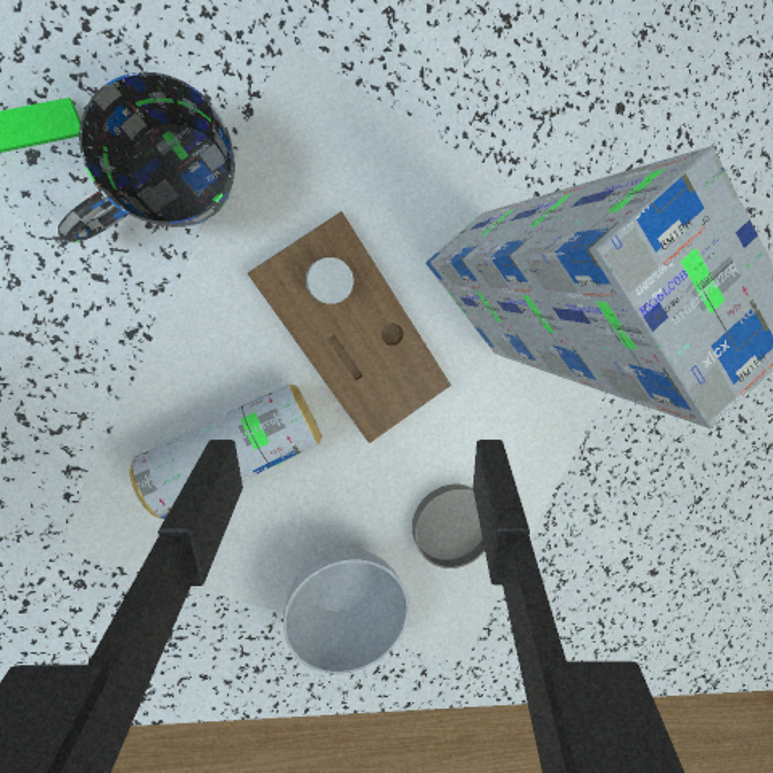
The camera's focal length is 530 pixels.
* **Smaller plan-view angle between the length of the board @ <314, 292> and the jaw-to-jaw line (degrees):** 57
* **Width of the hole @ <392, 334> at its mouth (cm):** 2
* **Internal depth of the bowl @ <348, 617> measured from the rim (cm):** 5
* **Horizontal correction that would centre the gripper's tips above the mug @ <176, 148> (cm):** 15
